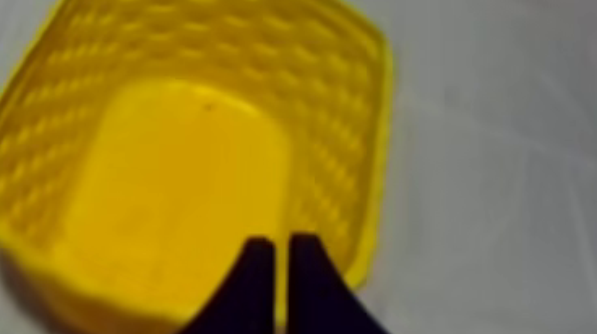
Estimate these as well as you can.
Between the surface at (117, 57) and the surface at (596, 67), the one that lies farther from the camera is the surface at (596, 67).
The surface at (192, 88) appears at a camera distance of 16.6 inches.
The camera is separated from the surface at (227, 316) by 3.7 inches.
